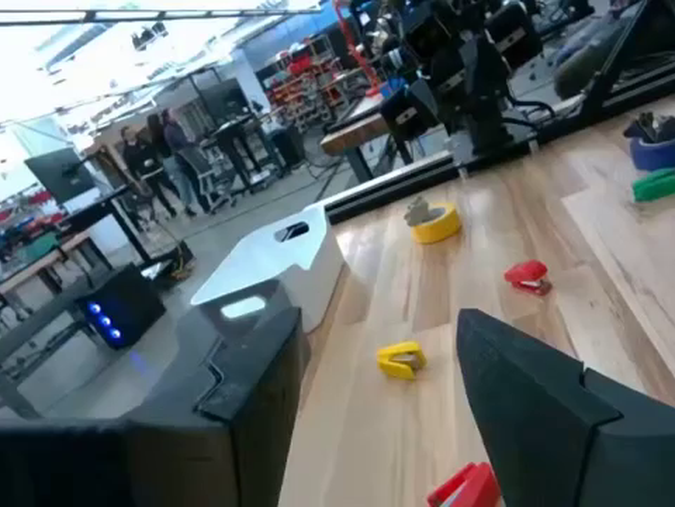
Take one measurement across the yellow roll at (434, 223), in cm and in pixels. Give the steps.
Real size ≈ 6.2 cm
Edges: (412, 235), (457, 212)
Apparent size = √((457 - 412)² + (235 - 212)²) = 51 px
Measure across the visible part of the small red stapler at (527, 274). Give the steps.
Real size ≈ 3.4 cm
Edges: (509, 269), (547, 280)
Apparent size = √((547 - 509)² + (280 - 269)²) = 40 px
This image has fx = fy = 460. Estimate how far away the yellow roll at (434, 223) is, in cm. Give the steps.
Depth = focal length · real size / apparent size = 460 · 6.2 / 51 = 55.9 cm
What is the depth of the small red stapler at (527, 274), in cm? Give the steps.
Depth = focal length · real size / apparent size = 460 · 3.4 / 40 = 39.1 cm
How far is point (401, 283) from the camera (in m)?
0.52
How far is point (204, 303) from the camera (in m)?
0.51
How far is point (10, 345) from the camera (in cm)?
296.0
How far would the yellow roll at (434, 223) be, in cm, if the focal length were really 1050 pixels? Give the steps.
Depth = focal length · real size / apparent size = 1050 · 6.2 / 51 = 127.6 cm
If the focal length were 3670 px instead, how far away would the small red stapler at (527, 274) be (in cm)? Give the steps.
Depth = focal length · real size / apparent size = 3670 · 3.4 / 40 = 311.9 cm
